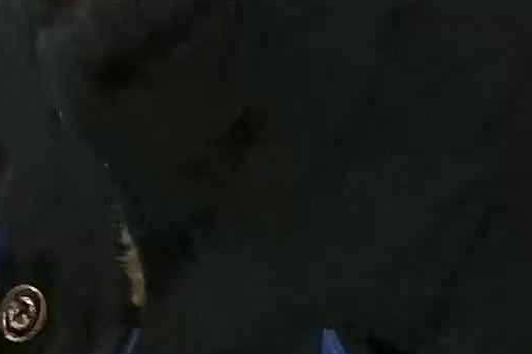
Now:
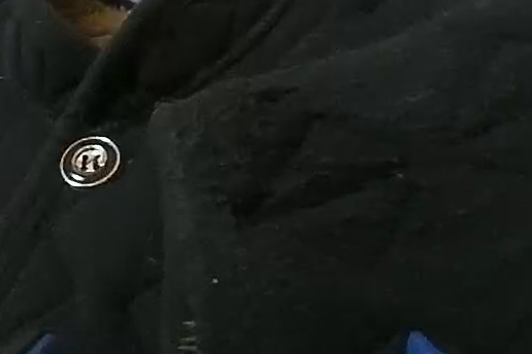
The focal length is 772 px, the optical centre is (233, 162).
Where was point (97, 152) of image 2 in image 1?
hidden
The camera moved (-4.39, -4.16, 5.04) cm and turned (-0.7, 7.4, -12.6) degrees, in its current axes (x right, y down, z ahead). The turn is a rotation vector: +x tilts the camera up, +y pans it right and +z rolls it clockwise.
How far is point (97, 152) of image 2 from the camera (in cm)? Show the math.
Match in image 1: hidden, so can't triangulate
Depth ≈ 22.9 cm
